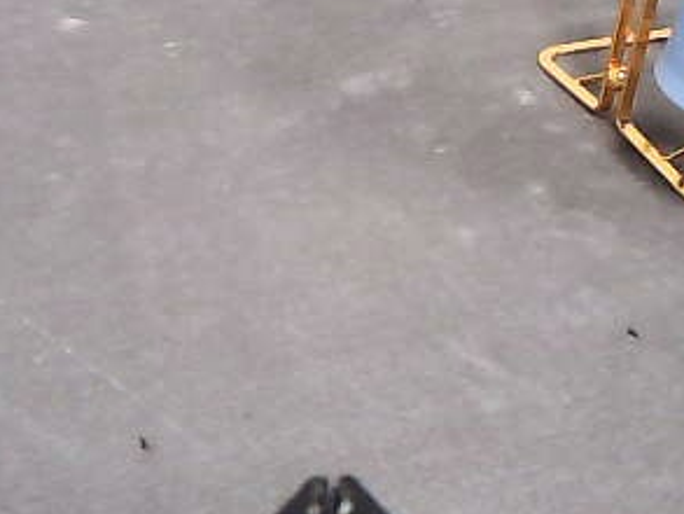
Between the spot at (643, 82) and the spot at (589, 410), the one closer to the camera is the spot at (589, 410).
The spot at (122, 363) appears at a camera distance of 296 mm.
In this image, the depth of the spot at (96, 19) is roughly 473 mm.
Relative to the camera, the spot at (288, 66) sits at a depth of 444 mm.
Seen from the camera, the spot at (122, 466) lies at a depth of 266 mm.
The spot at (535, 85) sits 437 mm from the camera.
